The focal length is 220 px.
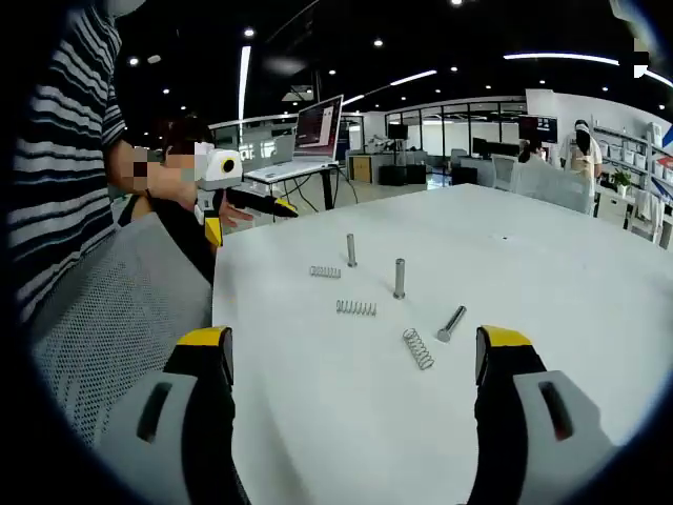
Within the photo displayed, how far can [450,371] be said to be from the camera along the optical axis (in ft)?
0.57

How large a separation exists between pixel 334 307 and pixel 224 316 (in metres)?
0.16

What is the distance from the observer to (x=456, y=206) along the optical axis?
76.3 centimetres

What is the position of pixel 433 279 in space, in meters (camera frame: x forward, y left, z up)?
(0.337, -0.142, -0.058)

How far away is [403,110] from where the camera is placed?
15.444 feet

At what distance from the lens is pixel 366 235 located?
1.771 ft

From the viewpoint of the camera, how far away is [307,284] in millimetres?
352

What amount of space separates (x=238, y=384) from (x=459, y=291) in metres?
0.31

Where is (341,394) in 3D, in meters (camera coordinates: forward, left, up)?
(0.170, 0.004, -0.138)

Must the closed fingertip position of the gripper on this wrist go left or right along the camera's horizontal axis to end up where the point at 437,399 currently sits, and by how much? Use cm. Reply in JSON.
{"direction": "right", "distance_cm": 7.8}

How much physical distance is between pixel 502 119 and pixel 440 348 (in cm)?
527.3

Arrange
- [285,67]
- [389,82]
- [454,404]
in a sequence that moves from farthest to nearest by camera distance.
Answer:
[389,82] → [285,67] → [454,404]

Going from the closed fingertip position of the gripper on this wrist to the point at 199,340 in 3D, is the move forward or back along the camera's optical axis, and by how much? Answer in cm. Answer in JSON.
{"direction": "back", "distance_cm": 4.6}

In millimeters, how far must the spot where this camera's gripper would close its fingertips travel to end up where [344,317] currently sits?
152

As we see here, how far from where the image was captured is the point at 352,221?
644 millimetres

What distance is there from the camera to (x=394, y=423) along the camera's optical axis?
136mm

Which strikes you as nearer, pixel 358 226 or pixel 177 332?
pixel 177 332

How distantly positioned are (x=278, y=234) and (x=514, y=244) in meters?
0.61

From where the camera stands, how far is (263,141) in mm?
4647

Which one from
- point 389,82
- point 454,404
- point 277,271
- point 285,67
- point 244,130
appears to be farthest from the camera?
point 244,130

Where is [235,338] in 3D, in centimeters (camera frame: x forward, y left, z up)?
(23.8, 13.9, -12.0)

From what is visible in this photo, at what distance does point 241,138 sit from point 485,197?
5383 mm

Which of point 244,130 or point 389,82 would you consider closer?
point 389,82

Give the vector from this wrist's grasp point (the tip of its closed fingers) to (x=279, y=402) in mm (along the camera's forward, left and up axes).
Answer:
(34, 65, -85)

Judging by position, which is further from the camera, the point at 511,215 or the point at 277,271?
the point at 511,215

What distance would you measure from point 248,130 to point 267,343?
5.63m

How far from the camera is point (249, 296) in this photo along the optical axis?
32.4 cm
